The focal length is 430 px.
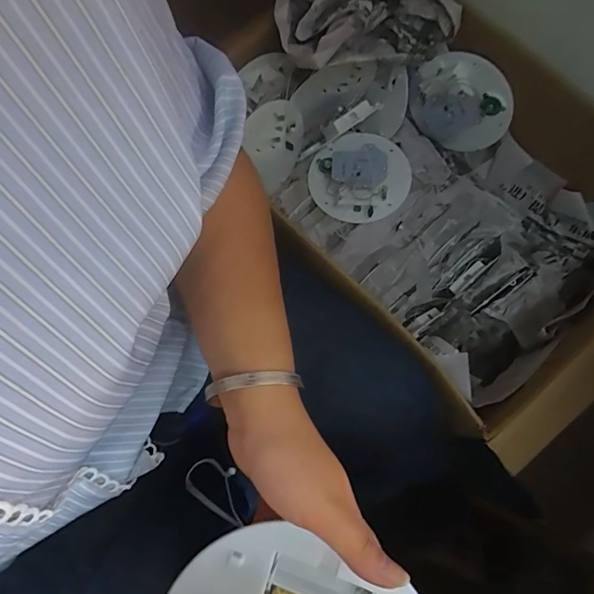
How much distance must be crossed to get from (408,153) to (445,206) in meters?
0.104

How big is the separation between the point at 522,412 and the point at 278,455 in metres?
0.290

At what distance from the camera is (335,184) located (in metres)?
0.638

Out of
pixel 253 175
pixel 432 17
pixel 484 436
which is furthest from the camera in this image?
pixel 432 17

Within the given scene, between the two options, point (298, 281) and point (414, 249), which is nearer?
point (298, 281)

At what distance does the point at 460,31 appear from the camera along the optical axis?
0.536m

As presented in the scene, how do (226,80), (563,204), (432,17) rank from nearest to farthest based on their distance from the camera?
(226,80)
(432,17)
(563,204)

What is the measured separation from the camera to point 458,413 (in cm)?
40.7

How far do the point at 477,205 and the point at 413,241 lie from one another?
10.4 centimetres

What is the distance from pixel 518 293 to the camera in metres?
0.596

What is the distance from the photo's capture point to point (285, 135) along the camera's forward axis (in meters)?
0.618

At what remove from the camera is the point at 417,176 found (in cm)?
68.3

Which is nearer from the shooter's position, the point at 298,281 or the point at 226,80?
the point at 226,80

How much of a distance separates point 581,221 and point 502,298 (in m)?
0.143

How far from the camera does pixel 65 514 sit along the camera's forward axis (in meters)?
0.251

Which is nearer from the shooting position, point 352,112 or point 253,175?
point 253,175

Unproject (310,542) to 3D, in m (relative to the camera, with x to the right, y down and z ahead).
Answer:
(0.007, 0.130, 0.229)

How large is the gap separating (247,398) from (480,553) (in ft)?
2.035

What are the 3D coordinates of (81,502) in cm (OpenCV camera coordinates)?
(-12.7, 12.1, 25.4)

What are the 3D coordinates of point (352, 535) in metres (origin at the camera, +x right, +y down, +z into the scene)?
(0.027, 0.114, 0.207)

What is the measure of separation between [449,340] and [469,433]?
163 mm

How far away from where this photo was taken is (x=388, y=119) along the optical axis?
648 millimetres

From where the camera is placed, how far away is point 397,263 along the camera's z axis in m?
0.628
